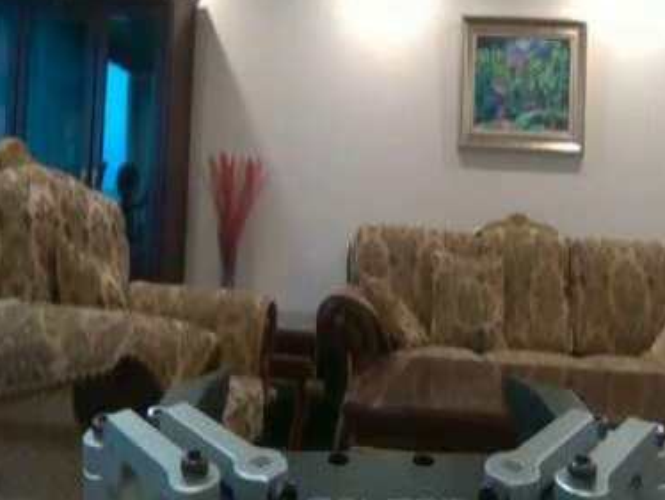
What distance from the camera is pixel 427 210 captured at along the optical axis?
3.760m

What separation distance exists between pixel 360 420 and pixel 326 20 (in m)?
2.650

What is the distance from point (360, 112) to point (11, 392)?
8.953 feet

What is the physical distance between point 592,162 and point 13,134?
3.662 metres

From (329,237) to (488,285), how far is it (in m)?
1.068

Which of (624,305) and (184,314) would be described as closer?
(184,314)

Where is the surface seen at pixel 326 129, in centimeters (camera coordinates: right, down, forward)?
(-4.2, -62.1, 383.7)

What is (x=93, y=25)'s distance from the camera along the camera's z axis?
360.7 centimetres

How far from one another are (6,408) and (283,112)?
263.3 centimetres

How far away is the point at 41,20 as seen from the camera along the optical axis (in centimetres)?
364.8

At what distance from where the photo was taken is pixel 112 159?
142.34 inches

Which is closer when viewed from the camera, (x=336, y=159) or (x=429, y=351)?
(x=429, y=351)

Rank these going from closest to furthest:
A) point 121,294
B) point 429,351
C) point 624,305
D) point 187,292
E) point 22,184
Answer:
1. point 22,184
2. point 121,294
3. point 187,292
4. point 429,351
5. point 624,305

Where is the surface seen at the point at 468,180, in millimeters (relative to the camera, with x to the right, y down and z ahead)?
(887, -351, 3735)

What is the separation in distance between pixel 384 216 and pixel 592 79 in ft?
4.928

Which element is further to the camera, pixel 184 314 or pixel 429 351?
pixel 429 351

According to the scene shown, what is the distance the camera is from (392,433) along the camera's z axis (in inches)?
65.88

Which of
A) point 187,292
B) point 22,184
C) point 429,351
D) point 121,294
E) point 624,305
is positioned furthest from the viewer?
point 624,305

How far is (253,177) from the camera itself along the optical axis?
381.5 cm

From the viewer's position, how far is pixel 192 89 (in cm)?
391.6

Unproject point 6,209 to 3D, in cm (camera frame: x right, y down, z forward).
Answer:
(-98.2, -9.6, 173.3)

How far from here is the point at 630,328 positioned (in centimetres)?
325.8

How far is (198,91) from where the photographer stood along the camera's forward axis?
3.932 metres
